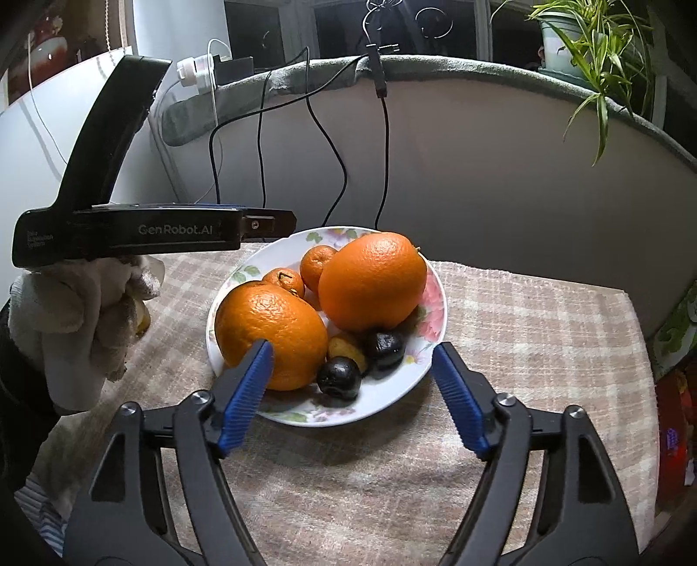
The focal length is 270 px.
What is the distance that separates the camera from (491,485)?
39 millimetres

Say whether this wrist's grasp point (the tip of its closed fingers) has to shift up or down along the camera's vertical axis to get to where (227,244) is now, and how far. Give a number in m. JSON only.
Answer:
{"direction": "up", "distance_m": 0.052}

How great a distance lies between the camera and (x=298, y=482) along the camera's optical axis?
0.413ft

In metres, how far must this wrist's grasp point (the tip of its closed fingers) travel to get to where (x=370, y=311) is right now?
0.035

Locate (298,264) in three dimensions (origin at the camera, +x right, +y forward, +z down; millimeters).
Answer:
(-48, 242, -10)

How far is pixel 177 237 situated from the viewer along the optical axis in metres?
0.105

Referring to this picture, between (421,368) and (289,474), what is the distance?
0.349 ft

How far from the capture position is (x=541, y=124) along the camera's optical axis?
220 mm

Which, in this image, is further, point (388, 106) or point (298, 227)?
point (298, 227)

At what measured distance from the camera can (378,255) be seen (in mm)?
159

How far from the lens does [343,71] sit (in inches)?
9.89

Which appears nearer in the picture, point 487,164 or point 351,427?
point 351,427

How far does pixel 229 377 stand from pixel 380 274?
101mm

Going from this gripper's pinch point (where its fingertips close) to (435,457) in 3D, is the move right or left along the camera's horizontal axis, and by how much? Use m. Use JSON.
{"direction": "right", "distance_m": 0.050}

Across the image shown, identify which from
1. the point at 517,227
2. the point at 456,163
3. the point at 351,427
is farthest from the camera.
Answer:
the point at 517,227

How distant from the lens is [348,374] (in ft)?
0.458

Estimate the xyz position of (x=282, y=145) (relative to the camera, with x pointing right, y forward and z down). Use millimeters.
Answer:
(-101, 359, -193)

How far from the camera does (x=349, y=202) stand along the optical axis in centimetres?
39.3

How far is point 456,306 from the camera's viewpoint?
21.2 centimetres

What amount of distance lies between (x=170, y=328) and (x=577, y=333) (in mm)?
386

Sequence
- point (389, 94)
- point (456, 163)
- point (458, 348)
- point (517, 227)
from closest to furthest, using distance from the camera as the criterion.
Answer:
point (458, 348) → point (389, 94) → point (456, 163) → point (517, 227)

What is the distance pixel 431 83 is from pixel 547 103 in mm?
143

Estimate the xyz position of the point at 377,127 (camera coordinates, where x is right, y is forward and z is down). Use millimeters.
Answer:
(33, 303, -188)

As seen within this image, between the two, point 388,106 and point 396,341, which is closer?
point 396,341

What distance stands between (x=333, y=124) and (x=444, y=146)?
14.7 centimetres

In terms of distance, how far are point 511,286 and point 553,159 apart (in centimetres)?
18.8

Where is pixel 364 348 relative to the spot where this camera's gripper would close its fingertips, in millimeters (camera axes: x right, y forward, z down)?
(7, 33, 9)
